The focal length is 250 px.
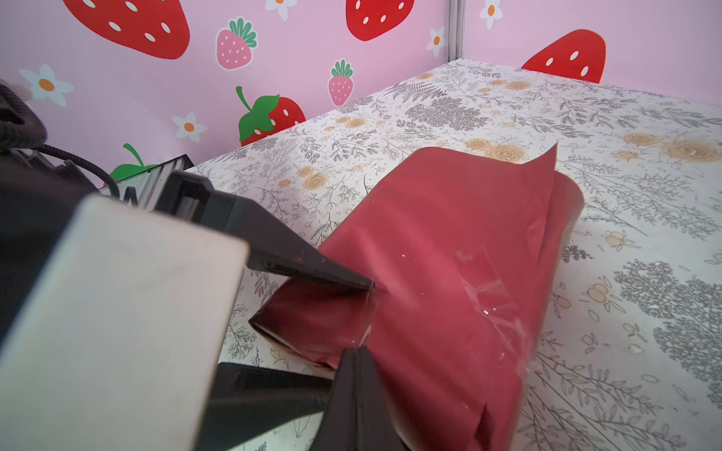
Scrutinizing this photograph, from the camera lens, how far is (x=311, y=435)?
0.168m

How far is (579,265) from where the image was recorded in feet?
0.684

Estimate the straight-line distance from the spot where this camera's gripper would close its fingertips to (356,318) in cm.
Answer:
4.0

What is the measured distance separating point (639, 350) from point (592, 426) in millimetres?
60

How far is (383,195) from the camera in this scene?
0.646ft

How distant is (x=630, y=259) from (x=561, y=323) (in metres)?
0.086

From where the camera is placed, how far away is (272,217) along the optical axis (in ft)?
0.371

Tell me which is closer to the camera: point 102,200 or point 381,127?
point 102,200

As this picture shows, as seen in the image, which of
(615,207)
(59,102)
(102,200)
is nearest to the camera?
(102,200)

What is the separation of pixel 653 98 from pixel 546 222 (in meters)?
0.391

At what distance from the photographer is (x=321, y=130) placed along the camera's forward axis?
1.695 ft

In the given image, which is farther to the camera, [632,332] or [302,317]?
[632,332]

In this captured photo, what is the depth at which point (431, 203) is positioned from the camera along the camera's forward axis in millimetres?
179

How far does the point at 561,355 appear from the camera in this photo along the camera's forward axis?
169 mm

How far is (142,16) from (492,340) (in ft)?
2.190

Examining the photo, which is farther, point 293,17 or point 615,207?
point 293,17

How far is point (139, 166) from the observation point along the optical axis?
1.830ft

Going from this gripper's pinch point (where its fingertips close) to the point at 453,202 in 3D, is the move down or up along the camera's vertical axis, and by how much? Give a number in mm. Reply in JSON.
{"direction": "up", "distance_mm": 61}

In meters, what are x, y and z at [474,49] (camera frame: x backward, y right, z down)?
(-0.639, 0.298, -0.403)

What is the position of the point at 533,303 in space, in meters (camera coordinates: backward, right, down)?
(-0.121, 0.084, 0.038)

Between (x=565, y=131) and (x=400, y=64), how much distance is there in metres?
0.449

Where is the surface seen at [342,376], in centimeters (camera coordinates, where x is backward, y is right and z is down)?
(-7.8, -0.4, 4.5)

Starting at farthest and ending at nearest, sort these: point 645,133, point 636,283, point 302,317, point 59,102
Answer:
point 59,102, point 645,133, point 636,283, point 302,317

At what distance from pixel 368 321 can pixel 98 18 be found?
2.112 feet

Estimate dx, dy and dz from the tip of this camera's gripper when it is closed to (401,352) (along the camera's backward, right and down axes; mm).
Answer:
(-21, 22, 6)

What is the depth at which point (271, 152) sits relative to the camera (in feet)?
1.627

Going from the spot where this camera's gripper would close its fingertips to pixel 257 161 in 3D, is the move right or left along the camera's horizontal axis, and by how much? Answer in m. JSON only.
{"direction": "left", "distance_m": 0.190}
